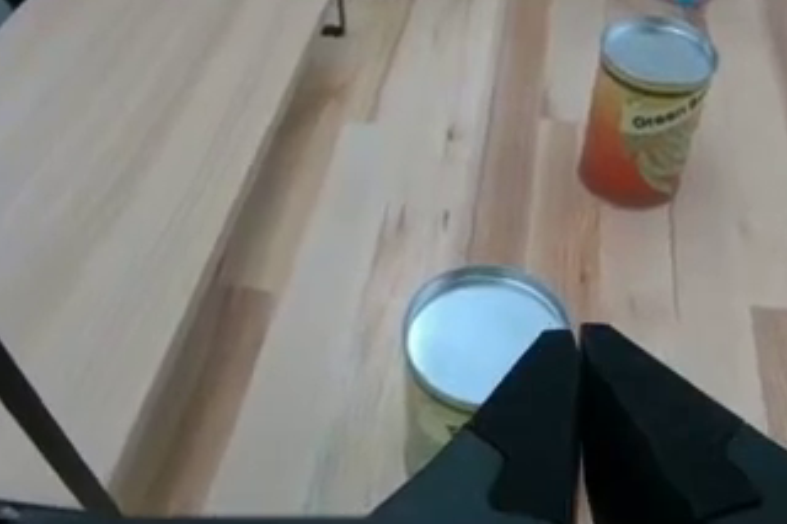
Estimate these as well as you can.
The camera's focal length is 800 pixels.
### the orange can located at <657, 52>, width
6.2 centimetres

### If you measured the orange can located at <657, 52> with a tape, what would you get along its longest side?
11.3 centimetres

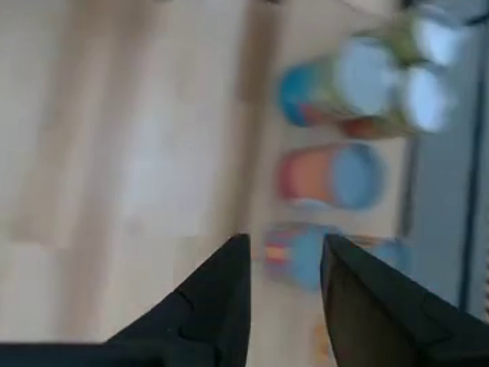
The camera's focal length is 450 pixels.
### the can located at <337, 87>, width
5.9 centimetres

### If you measured the can located at <337, 87> with a tape, what would you get along its longest side?
11.3 centimetres

